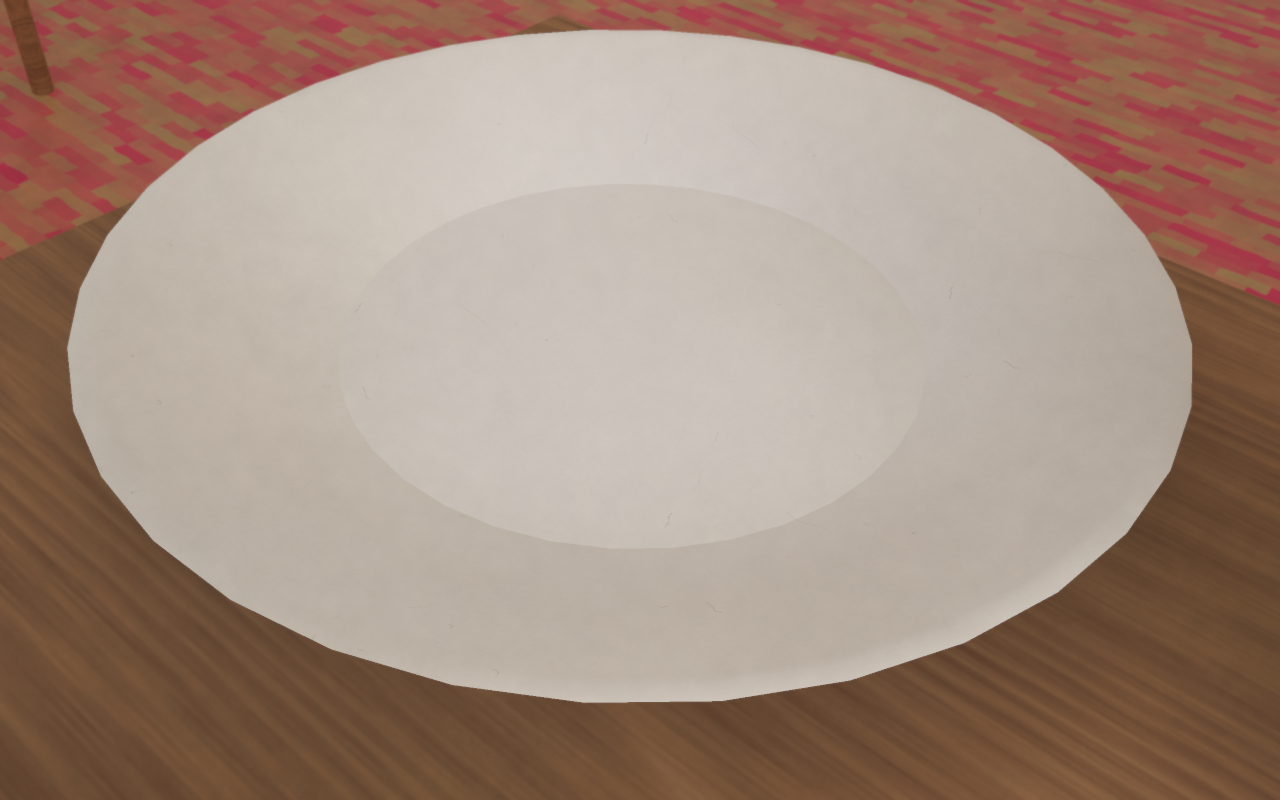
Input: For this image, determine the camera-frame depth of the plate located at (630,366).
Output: 9.0 inches
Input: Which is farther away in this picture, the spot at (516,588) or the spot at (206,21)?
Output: The spot at (206,21)
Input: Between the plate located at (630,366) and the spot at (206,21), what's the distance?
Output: 72.6 inches
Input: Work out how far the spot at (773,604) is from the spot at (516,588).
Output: 1.4 inches
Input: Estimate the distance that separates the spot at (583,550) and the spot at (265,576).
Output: 1.9 inches
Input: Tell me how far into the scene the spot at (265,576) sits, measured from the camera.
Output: 6.7 inches
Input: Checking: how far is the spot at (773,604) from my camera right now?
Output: 6.9 inches
